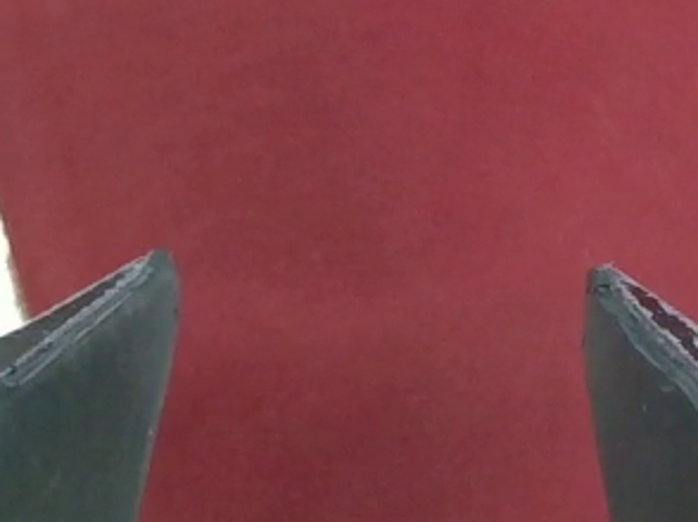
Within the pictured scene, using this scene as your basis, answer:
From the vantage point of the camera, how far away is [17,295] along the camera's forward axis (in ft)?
0.987

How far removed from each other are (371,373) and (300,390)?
0.025m

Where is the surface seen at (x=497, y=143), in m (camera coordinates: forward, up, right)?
(0.345, 0.044, 0.056)

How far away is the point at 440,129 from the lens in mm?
339

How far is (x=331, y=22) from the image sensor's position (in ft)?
1.086

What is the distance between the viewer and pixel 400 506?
0.328 m

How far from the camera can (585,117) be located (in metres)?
0.355

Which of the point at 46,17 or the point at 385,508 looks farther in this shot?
the point at 385,508

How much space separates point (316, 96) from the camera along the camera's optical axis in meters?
0.328

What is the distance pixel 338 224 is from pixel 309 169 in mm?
22

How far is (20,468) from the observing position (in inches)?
3.81

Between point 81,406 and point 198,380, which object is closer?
point 81,406

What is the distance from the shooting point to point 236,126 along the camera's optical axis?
32.0cm

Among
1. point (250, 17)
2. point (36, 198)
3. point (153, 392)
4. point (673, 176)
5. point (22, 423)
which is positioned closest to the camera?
point (22, 423)

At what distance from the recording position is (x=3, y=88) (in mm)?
302

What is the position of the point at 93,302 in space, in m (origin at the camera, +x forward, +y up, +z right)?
(0.125, -0.005, -0.033)

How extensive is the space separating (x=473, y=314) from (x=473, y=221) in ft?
0.111

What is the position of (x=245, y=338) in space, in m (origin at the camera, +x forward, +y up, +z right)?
(0.317, -0.025, -0.034)

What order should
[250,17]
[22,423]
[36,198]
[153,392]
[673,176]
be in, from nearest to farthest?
[22,423]
[153,392]
[36,198]
[250,17]
[673,176]

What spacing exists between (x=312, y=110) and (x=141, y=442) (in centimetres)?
20.7

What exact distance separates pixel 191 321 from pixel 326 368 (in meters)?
0.049

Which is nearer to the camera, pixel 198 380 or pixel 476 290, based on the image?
pixel 198 380

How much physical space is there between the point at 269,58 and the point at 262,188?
4.6cm
